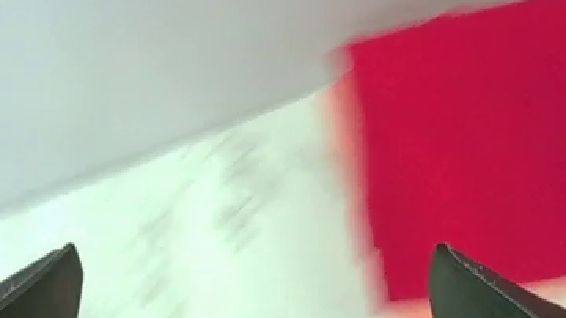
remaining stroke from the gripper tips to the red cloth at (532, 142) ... 23 centimetres
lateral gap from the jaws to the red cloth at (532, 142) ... right 20 centimetres
